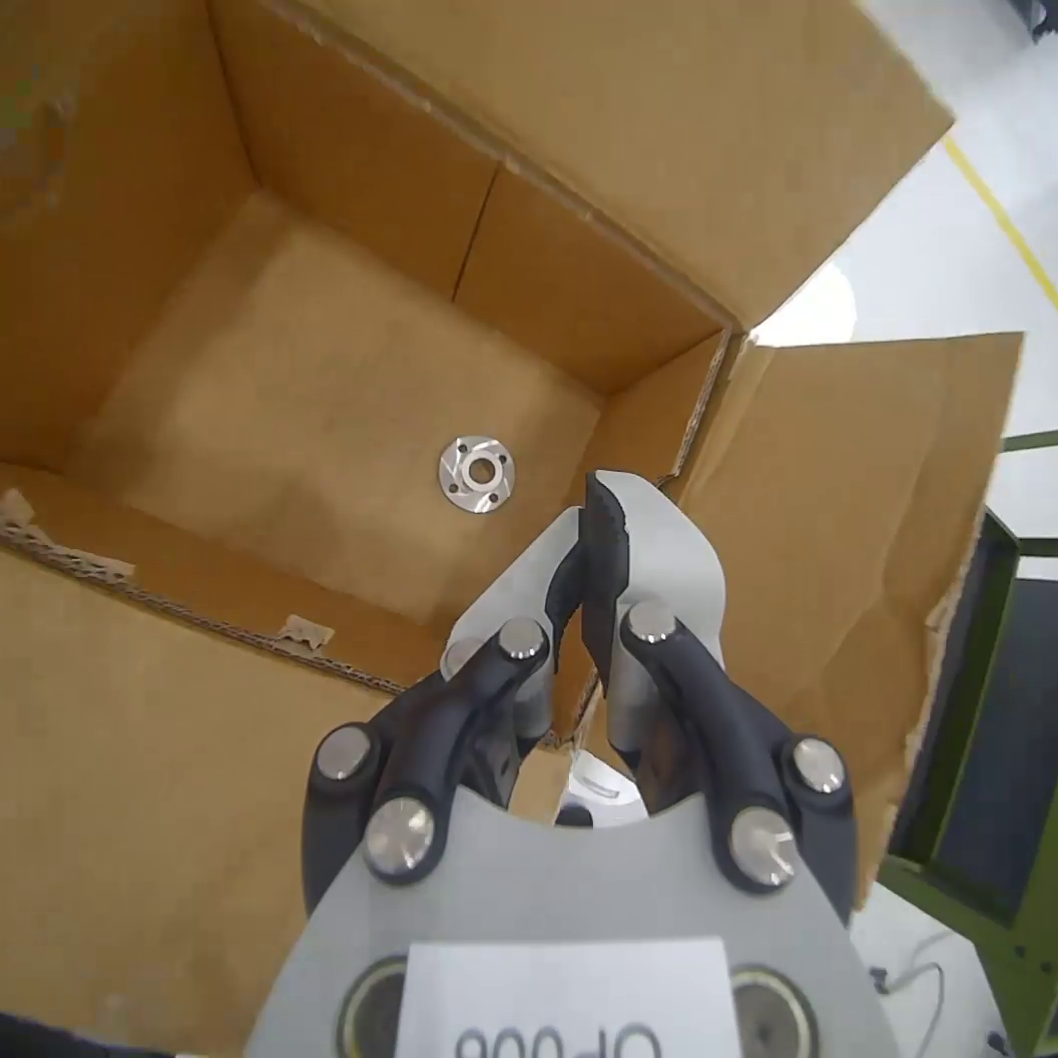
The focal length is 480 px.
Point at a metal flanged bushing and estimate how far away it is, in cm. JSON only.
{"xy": [477, 468], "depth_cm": 35.1}
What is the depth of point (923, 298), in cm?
138.7
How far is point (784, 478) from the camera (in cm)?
21.3
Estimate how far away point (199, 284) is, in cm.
28.6
